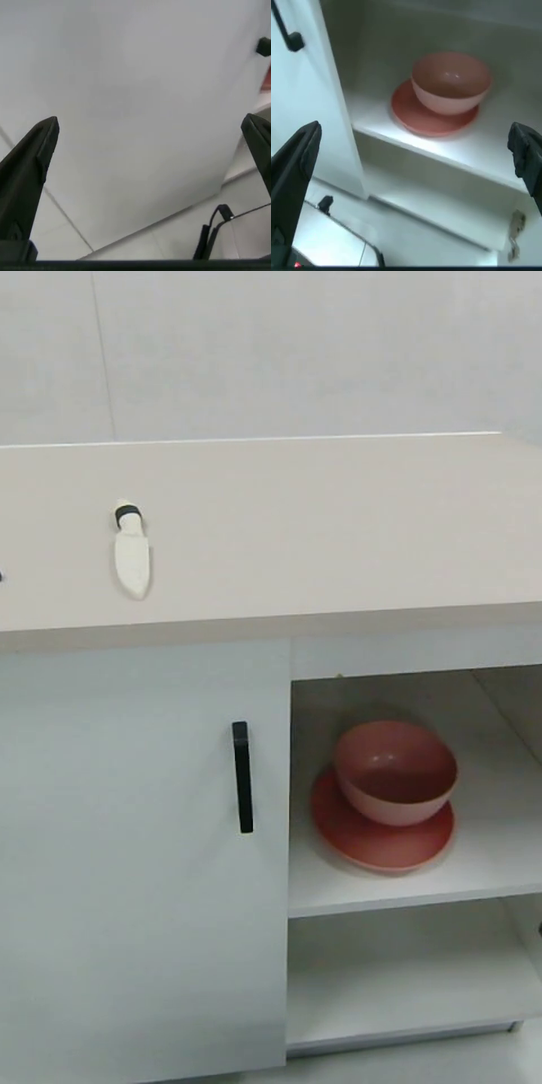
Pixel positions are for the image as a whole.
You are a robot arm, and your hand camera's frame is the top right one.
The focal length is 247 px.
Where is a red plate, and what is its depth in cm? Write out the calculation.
Position in the image: (431, 117)
Edges: (391, 99), (464, 126)
Size in the image = √((464 − 391)² + (126 − 99)²) = 78 px
True size ≈ 14.4 cm
Depth = focal length × true size ÷ size in the image = 247 × 14.4 ÷ 78 = 45.6 cm
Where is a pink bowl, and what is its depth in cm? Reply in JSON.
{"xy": [450, 81], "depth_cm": 48.7}
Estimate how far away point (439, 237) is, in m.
0.707
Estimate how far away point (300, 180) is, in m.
0.097
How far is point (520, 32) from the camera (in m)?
0.595
